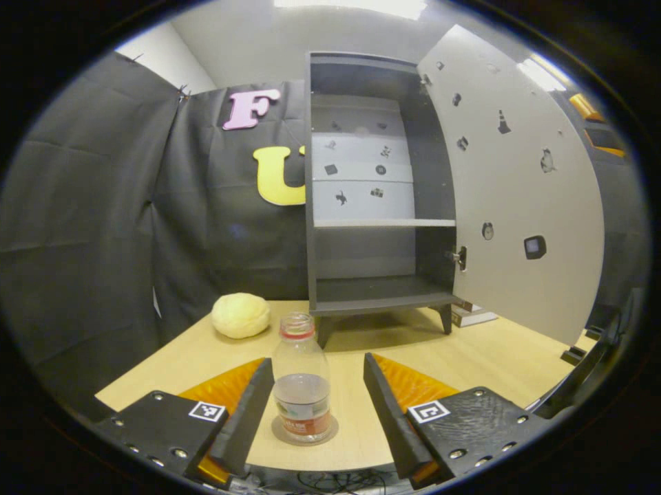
(1) How far away does the spot at (192, 175) sit from the point where this was shot? Round it. Reply in plain English.
Solution: The camera is 89 cm from the spot at (192, 175).
(2) Estimate how far from the lens the spot at (348, 278) is. Round it. Reply in plain English.
Solution: The camera is 79 cm from the spot at (348, 278).
(3) What's the camera depth reading for the spot at (146, 304)? Round it. Reply in plain English.
Solution: It's roughly 70 cm from the lens.
(4) If I'm looking through this camera, how far away is the spot at (366, 332)? Round it. Reply in plain English.
Solution: The spot at (366, 332) sits about 63 cm away.
